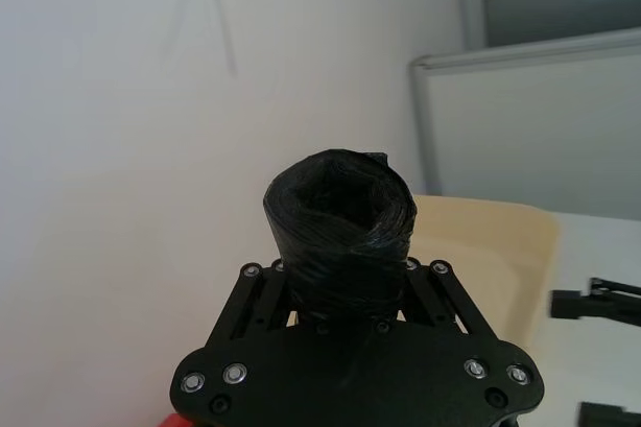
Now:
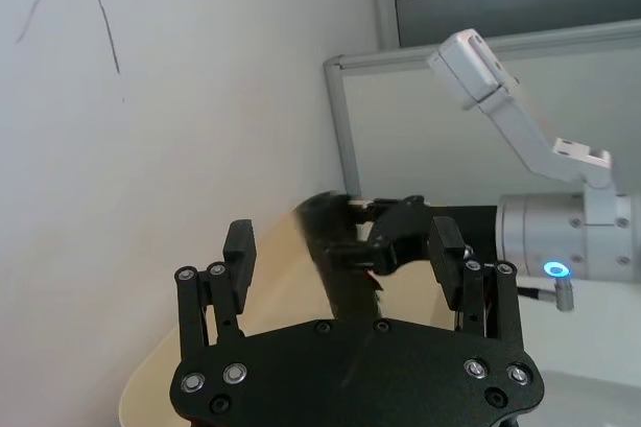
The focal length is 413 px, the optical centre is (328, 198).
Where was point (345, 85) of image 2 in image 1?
[430, 85]
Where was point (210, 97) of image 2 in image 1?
[305, 96]
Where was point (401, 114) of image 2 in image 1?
[486, 113]
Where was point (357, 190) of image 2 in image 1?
[437, 189]
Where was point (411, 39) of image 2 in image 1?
[501, 35]
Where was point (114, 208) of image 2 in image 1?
[223, 192]
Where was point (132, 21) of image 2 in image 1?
[245, 30]
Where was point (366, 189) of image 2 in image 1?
[447, 188]
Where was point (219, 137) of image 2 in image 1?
[312, 133]
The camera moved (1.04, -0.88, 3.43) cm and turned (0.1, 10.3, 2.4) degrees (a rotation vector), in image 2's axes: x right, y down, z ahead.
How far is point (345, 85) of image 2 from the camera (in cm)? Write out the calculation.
Match in image 1: (430, 85)
Lens distortion: small
Without the rotation = (430, 85) rotated by (-0.1, -10.3, -2.4) degrees = (349, 86)
Shift in x = 349 - 345 = 4 px, too small to triangulate
Estimated depth ~ 82.8 cm
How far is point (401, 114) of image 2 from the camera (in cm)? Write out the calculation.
Match in image 1: (486, 113)
Lens distortion: small
Without the rotation = (486, 113) rotated by (-0.1, -10.3, -2.4) degrees = (402, 113)
Shift in x = 402 - 401 = 1 px, too small to triangulate
Estimated depth ~ 81.1 cm
